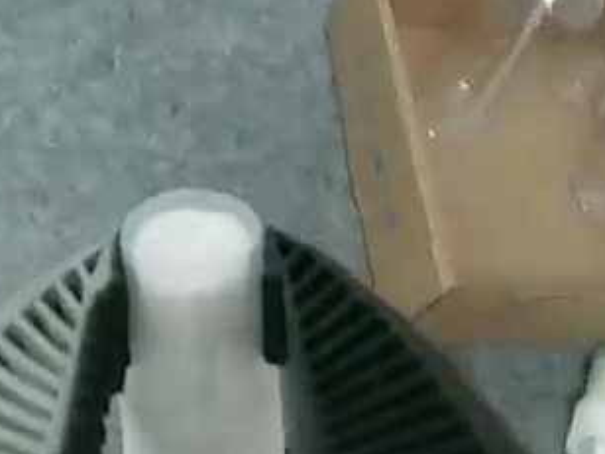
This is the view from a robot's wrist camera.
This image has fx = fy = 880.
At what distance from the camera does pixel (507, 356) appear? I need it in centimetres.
around 38.2 centimetres
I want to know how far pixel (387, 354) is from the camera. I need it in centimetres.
around 10.9 centimetres
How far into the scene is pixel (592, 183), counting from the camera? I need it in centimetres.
around 42.9 centimetres
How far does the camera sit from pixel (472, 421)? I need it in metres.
around 0.096 metres
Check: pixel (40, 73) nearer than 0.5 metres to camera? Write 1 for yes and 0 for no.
1
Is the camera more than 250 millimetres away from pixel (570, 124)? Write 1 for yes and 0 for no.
1
